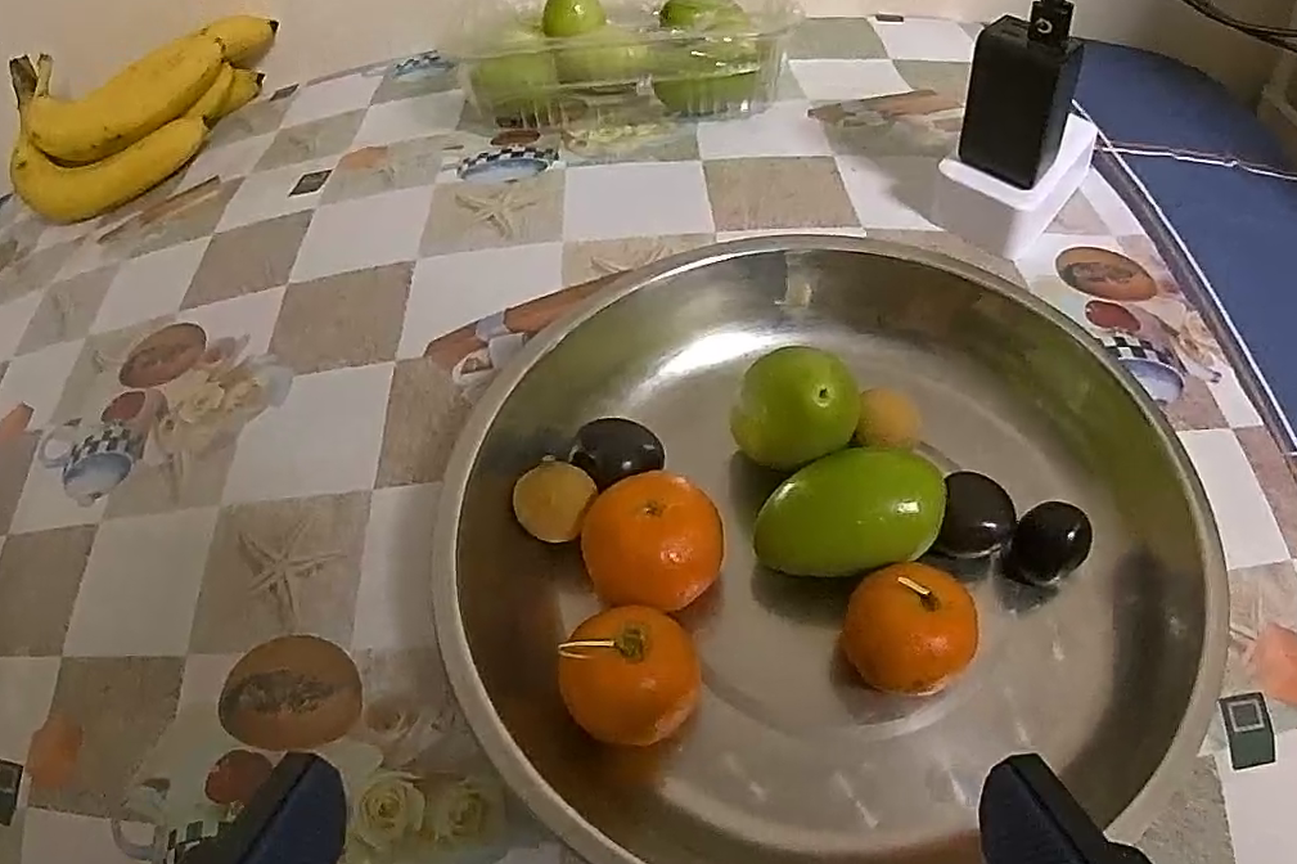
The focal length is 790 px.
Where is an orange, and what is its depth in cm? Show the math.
Position in the image: (629, 674)
Edge pixels: (557, 684), (700, 670)
Apparent size = sqrt((700 - 557)**2 + (684 - 670)**2) = 144 px
Physical size ~ 3.7 cm
Depth = focal length * physical size / apparent size = 790 * 3.7 / 144 = 20.3 cm
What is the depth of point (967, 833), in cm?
19.3
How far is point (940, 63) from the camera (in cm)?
41.3
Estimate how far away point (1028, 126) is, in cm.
26.8
